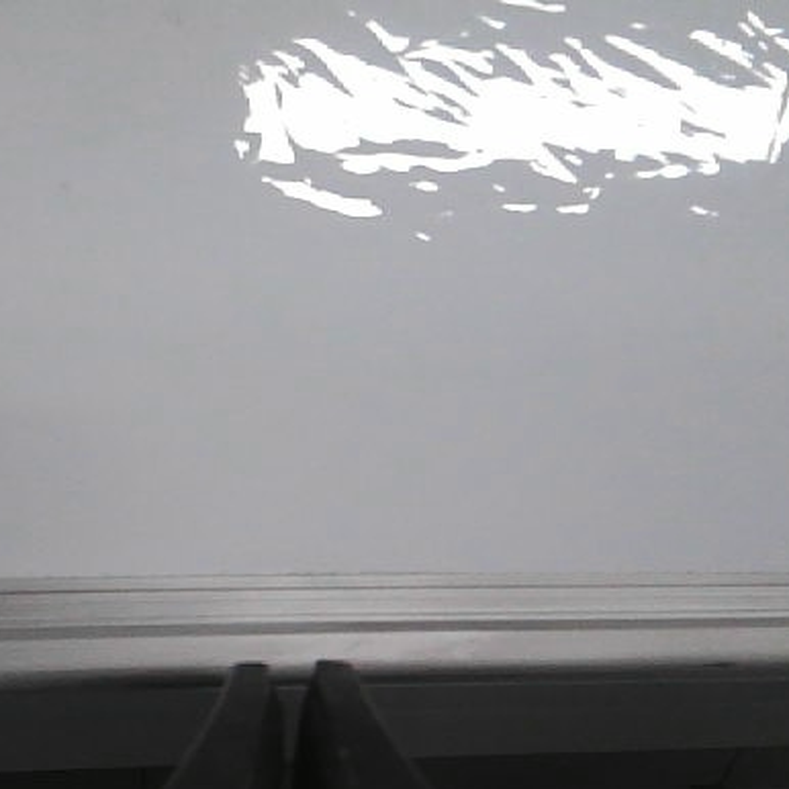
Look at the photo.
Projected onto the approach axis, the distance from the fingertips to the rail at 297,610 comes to 7 cm.
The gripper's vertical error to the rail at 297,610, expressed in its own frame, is 2 cm down.
